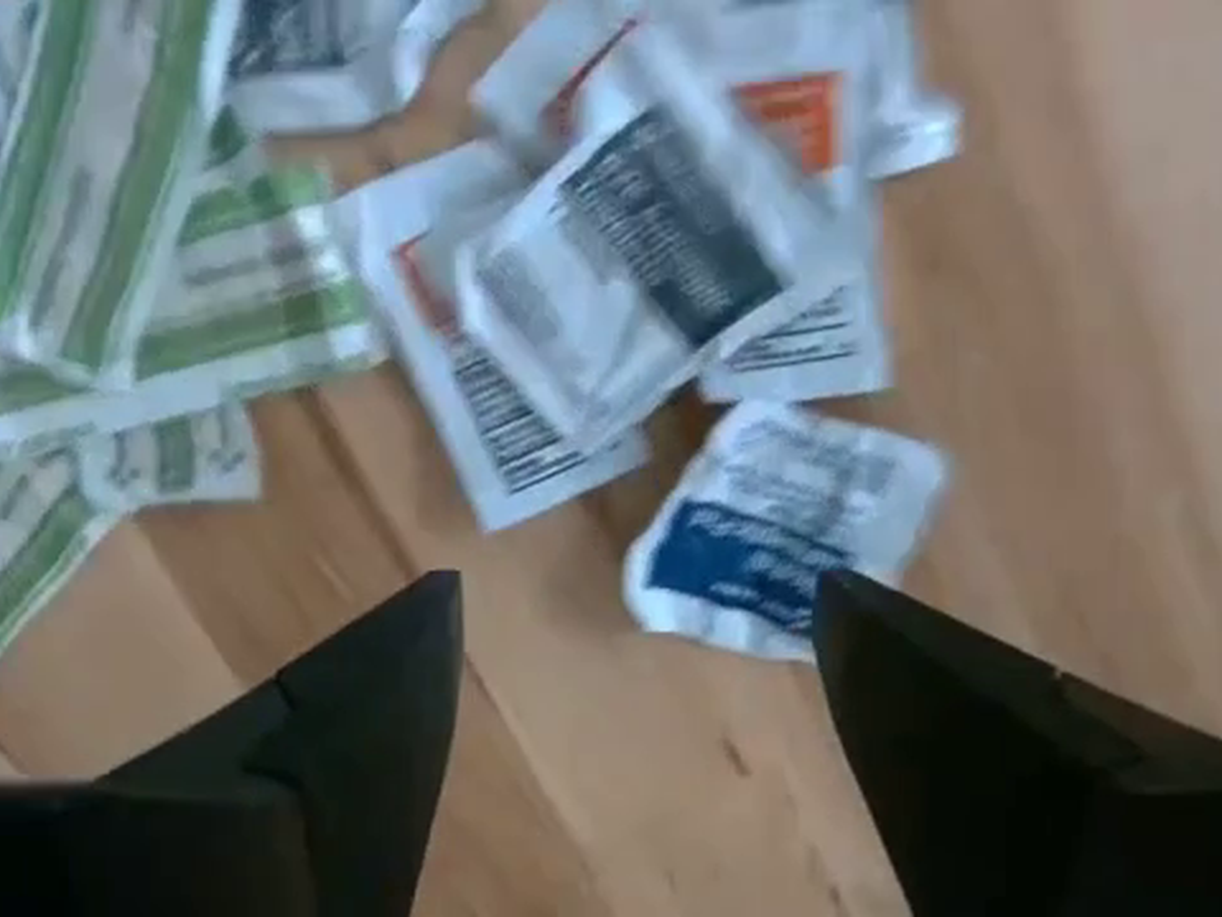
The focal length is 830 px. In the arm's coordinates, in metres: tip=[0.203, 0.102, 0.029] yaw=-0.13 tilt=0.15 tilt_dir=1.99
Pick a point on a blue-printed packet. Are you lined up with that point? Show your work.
Blue-printed packet: at (787, 520)
Spot straight below the gripper: (651, 510)
Offset right in the picture ≈ 0.024 m
Offset up in the picture ≈ -0.002 m
Picture right, in the arm's axes = (cos(yaw), sin(yaw)) = (cos(-0.13), sin(-0.13)) = (0.992, -0.130)
Picture up, in the arm's axes = (-sin(yaw), cos(yaw)) = (0.130, 0.992)
Move = offset right × picture right + offset up × picture up = 0.024 × (0.992, -0.130) + (-0.002) × (0.130, 0.992) = (0.024, -0.005) m
Target = tip + move = (0.203, 0.102) + (0.024, -0.005) = (0.227, 0.097) m
Length of the move = √(0.024² + (-0.005)²) = 0.025 m
Lined up (within 0.02 m)? 0.025 ≥ 0.02, so no
